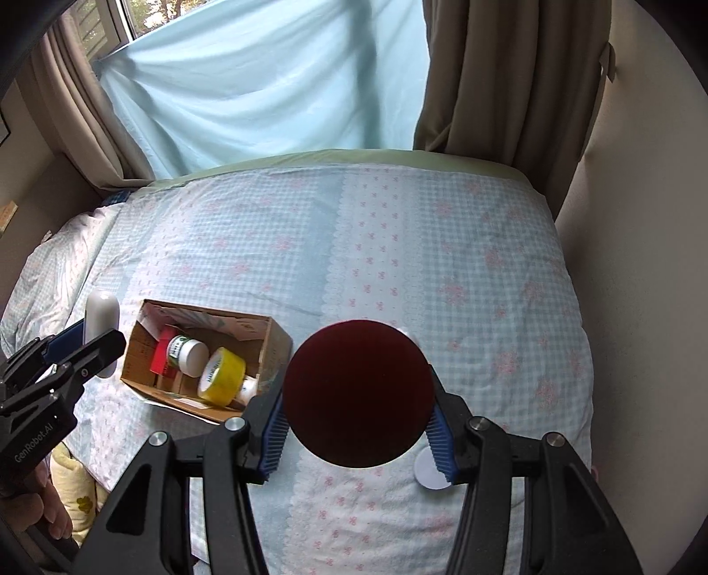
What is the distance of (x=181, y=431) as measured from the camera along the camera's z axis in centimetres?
40.1

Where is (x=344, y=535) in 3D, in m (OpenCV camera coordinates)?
(-0.013, 0.355, 0.302)

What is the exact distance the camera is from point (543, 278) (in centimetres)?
45.3

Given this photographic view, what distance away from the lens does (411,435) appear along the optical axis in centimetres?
8.3

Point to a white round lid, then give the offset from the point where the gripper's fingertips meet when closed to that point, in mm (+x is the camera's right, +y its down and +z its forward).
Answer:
(427, 471), offset (101, 196, 183)

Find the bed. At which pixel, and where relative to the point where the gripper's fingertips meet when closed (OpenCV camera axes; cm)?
(487, 248), offset (27.0, -14.8, 36.7)

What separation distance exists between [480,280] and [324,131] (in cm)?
77.8

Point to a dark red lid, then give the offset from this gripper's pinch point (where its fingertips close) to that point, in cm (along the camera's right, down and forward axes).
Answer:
[357, 394], offset (0.0, -0.7, -4.4)

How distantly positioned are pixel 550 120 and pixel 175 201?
1172 mm

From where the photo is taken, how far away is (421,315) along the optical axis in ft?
1.497

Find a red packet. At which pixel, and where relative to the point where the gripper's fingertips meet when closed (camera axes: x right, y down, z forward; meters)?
(160, 354), offset (-0.383, 0.065, 0.303)

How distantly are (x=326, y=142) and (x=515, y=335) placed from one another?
0.900 meters

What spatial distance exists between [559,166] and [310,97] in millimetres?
816

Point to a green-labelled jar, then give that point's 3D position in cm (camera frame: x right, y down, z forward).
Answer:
(188, 352), at (-28.9, 8.6, 40.7)

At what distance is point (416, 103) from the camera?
2.305 ft

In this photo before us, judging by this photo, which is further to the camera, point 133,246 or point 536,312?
point 133,246

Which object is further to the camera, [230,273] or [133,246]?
[133,246]

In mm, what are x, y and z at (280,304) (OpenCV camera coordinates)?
(-136, 2, 497)

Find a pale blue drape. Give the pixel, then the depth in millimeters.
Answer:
(266, 89), 682 millimeters

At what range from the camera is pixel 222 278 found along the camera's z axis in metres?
0.543

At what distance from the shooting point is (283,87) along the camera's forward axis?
682 mm

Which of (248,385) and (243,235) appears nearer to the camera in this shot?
(248,385)

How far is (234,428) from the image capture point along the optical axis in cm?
6.9
